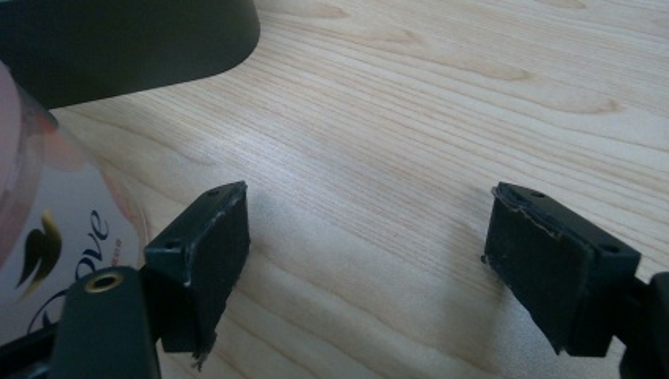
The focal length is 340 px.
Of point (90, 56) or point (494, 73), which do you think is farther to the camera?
point (494, 73)

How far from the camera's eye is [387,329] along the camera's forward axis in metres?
0.093

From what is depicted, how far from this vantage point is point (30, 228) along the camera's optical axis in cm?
6.4

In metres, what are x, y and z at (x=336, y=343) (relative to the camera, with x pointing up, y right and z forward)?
(-0.041, 0.001, 0.091)

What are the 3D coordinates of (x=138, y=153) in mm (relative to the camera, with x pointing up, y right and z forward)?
(12, -69, 121)

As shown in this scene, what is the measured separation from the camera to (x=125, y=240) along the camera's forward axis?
3.48 inches

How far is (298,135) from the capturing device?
0.408ft

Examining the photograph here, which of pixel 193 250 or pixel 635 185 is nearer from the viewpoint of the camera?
pixel 193 250

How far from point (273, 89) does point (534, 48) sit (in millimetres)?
112

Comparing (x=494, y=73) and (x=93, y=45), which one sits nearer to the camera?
(x=93, y=45)

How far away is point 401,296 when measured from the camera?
0.097 m

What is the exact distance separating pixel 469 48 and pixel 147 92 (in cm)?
13.4

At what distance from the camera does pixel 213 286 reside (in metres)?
0.069

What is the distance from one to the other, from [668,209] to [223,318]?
0.142m

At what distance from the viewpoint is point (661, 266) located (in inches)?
3.97

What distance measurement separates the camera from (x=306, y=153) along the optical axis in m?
0.120

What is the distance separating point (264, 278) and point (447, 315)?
0.053 meters
